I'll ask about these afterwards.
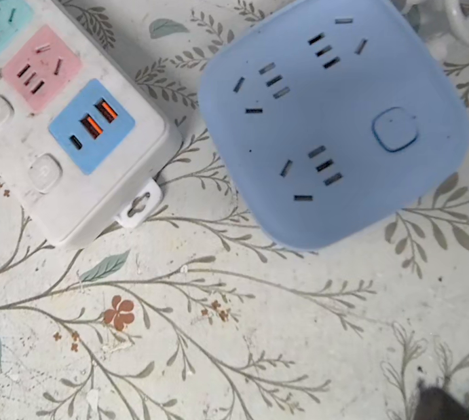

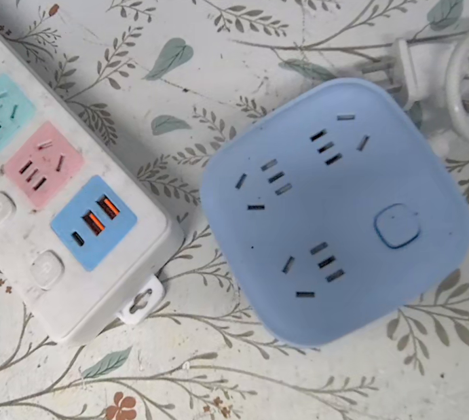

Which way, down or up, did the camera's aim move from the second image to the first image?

down

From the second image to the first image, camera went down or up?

down

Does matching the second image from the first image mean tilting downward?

no

